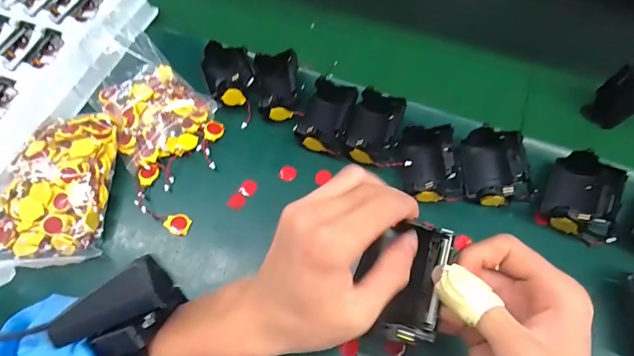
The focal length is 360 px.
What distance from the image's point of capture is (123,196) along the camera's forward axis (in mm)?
356

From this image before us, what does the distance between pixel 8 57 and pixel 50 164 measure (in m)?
0.17

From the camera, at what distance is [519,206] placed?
342mm

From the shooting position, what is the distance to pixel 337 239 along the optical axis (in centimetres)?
18.8

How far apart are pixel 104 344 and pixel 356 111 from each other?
29.0cm

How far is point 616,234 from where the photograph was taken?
1.056 feet

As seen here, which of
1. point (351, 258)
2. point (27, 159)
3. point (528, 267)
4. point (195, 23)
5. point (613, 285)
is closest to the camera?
point (351, 258)

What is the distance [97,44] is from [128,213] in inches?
7.63

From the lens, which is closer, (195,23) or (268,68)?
(268,68)

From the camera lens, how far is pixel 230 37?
51.72 inches

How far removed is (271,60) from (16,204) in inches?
10.93

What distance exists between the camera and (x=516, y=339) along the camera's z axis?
0.19 metres

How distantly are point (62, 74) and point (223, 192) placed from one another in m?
0.22

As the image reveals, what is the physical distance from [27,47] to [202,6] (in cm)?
91.0

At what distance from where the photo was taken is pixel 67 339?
0.22 meters

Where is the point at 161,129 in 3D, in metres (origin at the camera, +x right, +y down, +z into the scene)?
(-0.159, -0.050, 0.370)

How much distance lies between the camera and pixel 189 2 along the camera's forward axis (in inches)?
46.10

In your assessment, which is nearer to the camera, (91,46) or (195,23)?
(91,46)

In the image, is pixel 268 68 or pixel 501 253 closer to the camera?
pixel 501 253

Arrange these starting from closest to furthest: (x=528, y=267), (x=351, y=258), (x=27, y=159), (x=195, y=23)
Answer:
1. (x=351, y=258)
2. (x=528, y=267)
3. (x=27, y=159)
4. (x=195, y=23)

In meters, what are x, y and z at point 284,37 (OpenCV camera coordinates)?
(-0.124, -0.533, 1.367)

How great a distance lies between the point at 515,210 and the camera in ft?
1.12

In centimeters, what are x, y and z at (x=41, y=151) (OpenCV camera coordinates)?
(-25.7, -2.5, 33.8)
